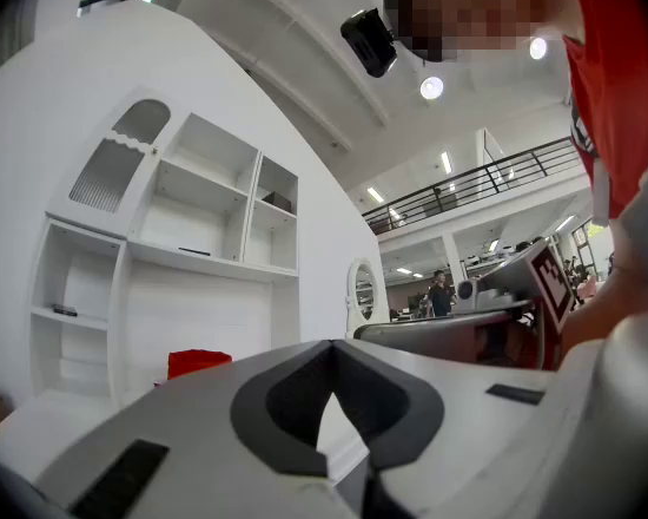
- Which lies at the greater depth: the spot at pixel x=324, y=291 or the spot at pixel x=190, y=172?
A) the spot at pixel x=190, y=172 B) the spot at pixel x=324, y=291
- B)
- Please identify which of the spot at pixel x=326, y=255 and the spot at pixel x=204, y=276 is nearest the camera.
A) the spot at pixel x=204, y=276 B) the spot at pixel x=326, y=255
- A)
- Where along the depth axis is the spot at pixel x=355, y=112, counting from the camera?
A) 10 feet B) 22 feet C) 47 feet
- A)
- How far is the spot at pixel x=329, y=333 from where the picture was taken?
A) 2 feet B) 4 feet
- B)
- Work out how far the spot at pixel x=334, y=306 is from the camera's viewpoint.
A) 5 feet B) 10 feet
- A)
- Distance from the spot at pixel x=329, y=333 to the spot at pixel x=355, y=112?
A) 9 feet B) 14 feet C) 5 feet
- B)
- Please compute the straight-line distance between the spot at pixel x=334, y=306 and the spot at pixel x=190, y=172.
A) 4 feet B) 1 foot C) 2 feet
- A)
